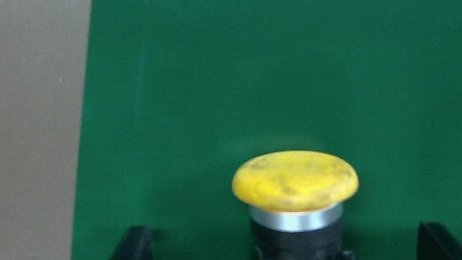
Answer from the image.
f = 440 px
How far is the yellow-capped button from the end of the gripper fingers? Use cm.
4.0 cm
